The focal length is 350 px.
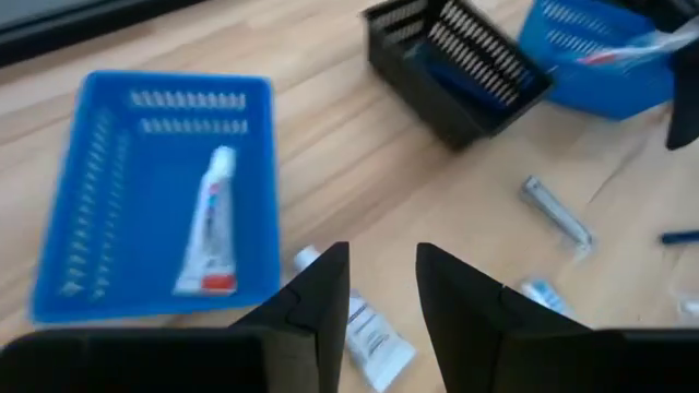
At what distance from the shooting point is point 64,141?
252mm

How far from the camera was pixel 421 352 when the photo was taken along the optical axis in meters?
0.243

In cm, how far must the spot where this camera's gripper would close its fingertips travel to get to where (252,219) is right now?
16.4

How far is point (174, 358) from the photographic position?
35 mm

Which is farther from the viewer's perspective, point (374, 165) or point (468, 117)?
point (374, 165)

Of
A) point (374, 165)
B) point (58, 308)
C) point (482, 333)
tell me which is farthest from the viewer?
point (374, 165)

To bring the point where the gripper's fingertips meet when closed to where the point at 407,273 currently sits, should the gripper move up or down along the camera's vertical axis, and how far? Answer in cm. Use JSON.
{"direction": "down", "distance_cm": 3.6}

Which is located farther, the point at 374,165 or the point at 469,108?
the point at 469,108

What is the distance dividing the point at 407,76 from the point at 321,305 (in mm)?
274

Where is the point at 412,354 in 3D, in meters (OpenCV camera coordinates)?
(0.040, 0.102, 0.233)

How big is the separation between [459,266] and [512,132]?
308 millimetres

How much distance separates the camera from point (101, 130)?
22.1 cm

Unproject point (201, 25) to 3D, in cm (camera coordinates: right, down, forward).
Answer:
(-14.0, -16.1, 32.4)

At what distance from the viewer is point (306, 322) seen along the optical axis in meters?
0.061

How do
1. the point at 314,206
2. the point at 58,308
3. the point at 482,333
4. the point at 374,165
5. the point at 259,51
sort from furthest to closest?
the point at 259,51 → the point at 374,165 → the point at 314,206 → the point at 58,308 → the point at 482,333

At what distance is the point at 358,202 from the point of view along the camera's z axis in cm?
28.1

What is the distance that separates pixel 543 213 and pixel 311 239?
0.209m

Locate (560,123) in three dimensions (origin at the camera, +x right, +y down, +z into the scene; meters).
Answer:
(0.220, -0.080, 0.371)

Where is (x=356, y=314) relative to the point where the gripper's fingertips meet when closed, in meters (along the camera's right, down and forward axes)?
(-0.007, 0.055, 0.117)

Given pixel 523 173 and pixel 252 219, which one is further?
pixel 523 173

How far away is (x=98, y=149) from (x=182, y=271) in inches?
3.63

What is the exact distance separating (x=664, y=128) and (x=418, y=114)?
1.012ft

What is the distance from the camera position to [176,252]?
23.6 centimetres

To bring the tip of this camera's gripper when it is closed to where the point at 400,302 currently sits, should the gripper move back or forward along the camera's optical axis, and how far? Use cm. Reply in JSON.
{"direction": "forward", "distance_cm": 14.4}

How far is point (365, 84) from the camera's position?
336 mm

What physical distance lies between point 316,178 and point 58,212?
0.529 ft

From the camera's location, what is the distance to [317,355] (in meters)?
0.063
